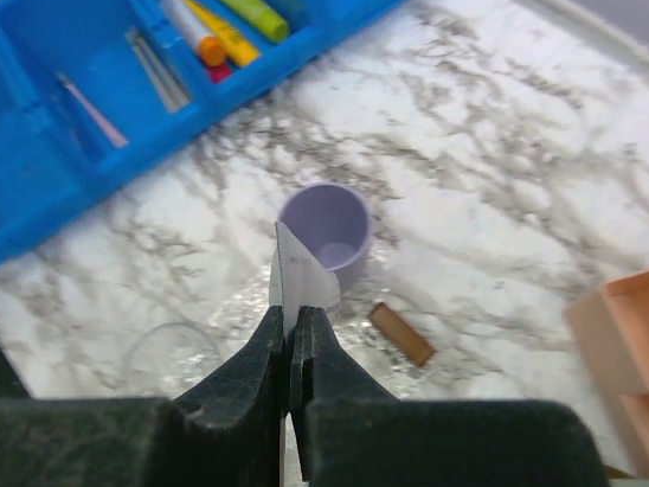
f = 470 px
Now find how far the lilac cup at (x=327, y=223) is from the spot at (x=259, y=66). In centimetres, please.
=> 20.5 centimetres
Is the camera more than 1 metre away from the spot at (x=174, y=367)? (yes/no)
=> no
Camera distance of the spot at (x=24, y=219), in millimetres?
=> 479 millimetres
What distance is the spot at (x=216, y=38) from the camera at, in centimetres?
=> 53.2 centimetres
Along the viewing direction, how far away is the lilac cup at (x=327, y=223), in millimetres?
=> 432 millimetres
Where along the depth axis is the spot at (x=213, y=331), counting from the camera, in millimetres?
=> 468 millimetres
